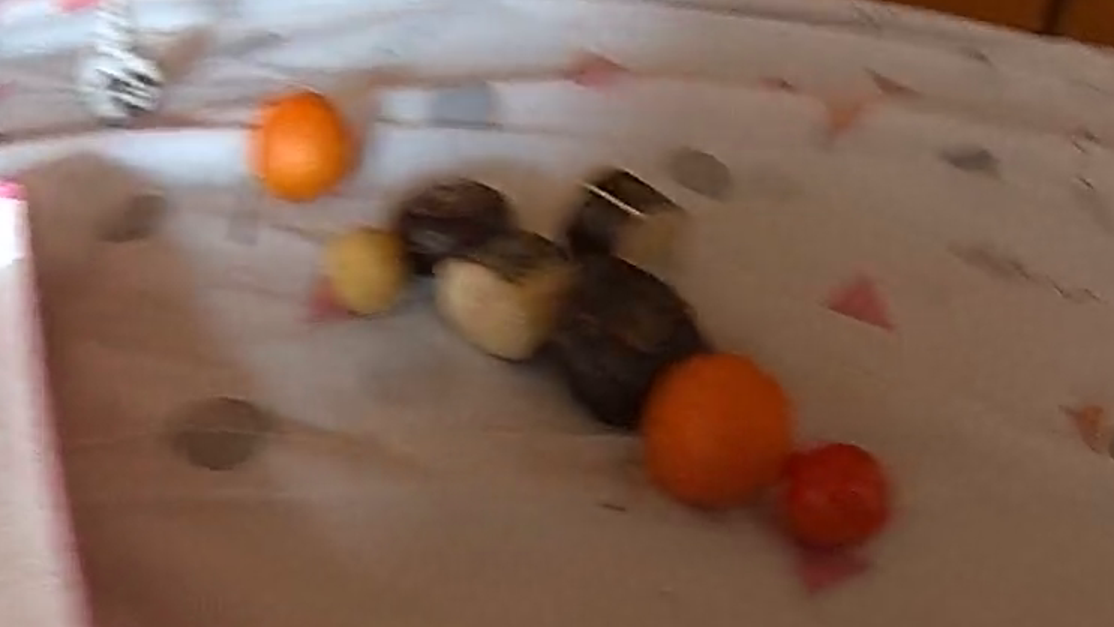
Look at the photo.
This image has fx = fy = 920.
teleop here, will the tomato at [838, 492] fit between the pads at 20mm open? No
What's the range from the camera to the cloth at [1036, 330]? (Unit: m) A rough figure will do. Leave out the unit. 0.32
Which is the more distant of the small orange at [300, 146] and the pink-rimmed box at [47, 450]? small orange
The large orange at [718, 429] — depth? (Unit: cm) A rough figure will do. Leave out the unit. 23
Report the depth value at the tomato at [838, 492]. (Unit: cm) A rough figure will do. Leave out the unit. 23
